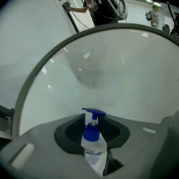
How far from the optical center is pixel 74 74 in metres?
0.13

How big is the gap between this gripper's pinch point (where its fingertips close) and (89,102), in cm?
3.1

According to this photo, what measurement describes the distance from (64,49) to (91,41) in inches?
2.59

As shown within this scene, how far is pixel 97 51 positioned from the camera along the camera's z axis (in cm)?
10.4

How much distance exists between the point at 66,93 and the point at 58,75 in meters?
0.05

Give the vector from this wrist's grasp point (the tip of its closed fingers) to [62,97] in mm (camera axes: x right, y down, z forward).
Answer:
(-76, -35, 6)

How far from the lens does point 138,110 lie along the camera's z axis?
0.423ft

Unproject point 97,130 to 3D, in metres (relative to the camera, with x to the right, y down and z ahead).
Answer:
(0.014, 0.077, 0.083)

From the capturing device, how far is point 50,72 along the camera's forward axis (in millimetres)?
102

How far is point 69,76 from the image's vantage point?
125 millimetres

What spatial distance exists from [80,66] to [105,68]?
6.2 cm

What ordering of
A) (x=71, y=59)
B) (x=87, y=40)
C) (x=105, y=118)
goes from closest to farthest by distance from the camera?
(x=105, y=118), (x=87, y=40), (x=71, y=59)

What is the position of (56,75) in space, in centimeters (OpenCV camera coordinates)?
(-7.7, -3.2, 11.0)

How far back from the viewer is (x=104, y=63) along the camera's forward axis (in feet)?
0.37

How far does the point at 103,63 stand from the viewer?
0.11 m

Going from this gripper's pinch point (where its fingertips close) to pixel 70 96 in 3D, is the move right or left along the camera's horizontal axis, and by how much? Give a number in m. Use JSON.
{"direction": "left", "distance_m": 0.060}

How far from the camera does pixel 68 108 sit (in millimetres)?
119

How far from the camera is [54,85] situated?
10.9 cm

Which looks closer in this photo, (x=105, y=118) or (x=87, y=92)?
(x=105, y=118)

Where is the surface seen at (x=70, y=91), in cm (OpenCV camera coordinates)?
(-4.7, 0.5, 12.4)

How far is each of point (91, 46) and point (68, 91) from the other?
11.6cm

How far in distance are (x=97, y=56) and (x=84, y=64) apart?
3.6cm

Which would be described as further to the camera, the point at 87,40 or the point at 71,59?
the point at 71,59

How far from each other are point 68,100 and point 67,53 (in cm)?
11.8

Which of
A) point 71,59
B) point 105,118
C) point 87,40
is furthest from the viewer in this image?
point 71,59

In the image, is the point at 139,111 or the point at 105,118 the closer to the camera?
the point at 105,118
